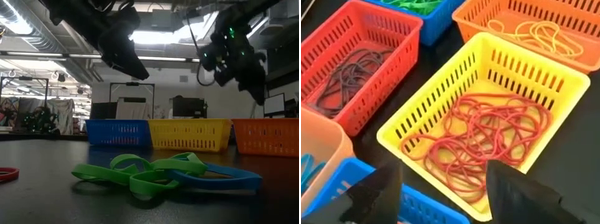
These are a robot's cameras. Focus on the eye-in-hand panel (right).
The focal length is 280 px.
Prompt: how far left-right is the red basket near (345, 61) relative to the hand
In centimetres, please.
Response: 10.9 cm to the left

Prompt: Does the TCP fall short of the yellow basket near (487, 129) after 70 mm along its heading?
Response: yep

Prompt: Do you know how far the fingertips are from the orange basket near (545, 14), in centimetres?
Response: 30.8 cm

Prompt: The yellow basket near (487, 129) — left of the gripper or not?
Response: nope

